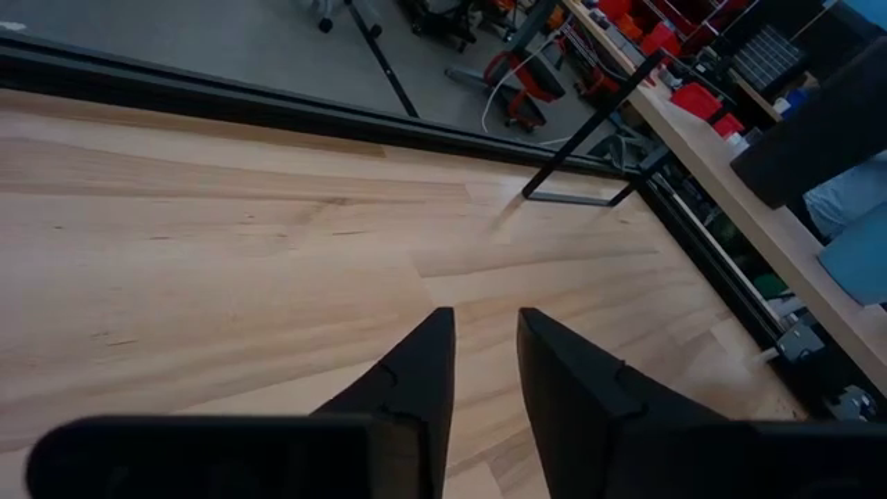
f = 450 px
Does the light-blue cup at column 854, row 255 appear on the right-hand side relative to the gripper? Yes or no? yes
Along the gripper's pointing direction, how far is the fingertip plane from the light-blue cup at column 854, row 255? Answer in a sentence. Looking down the gripper's axis, the fingertips are behind the light-blue cup at column 854, row 255 by 0.235 metres.
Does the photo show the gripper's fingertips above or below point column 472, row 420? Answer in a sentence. In the photo, the gripper's fingertips are above point column 472, row 420.
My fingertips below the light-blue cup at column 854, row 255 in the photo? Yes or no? Yes.
